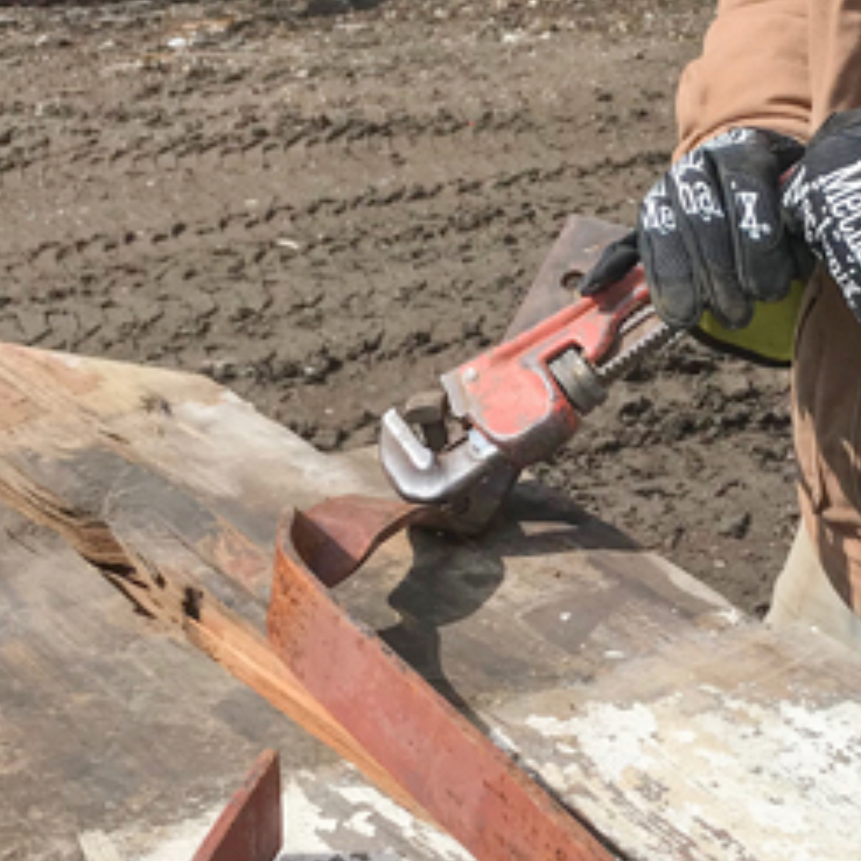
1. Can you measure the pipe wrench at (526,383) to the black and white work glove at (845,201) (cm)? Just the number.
24.4
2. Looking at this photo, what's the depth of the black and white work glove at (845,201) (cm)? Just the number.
172.7
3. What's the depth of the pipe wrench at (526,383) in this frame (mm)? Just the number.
1858
